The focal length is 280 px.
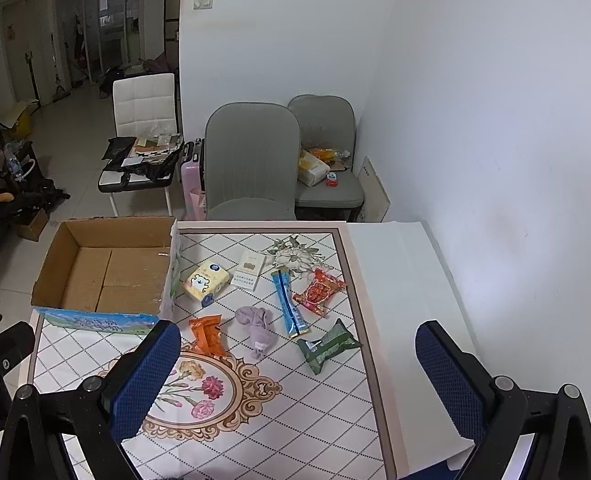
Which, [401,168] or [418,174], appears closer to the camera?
[418,174]

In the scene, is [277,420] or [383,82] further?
[383,82]

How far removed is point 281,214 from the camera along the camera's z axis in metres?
1.224

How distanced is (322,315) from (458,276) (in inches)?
17.48

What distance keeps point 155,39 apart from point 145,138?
2.895m

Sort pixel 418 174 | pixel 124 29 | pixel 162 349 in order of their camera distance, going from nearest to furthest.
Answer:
pixel 162 349 < pixel 418 174 < pixel 124 29

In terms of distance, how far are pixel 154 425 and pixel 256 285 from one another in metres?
0.398

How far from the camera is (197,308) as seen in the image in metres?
0.594

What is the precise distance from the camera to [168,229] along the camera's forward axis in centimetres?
63.6

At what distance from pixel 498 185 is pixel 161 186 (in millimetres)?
1411

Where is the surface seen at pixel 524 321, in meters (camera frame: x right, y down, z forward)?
(0.530, 0.189, 0.471)

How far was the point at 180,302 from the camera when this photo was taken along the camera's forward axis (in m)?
0.596

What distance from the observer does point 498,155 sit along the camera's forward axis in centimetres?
55.8

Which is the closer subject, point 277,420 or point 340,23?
point 277,420

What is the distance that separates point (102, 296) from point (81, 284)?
0.257ft

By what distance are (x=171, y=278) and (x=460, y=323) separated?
0.734 meters

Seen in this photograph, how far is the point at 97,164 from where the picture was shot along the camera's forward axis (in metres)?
1.956

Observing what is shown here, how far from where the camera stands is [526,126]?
44.7 cm

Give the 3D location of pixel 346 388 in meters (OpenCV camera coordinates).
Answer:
(0.106, 0.310, 0.525)

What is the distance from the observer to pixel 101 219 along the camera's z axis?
0.573 m

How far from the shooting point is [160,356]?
0.093 meters

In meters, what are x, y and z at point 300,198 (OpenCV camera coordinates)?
(0.024, -0.193, 1.313)

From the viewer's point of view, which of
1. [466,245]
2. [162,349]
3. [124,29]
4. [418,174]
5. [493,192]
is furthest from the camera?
[124,29]
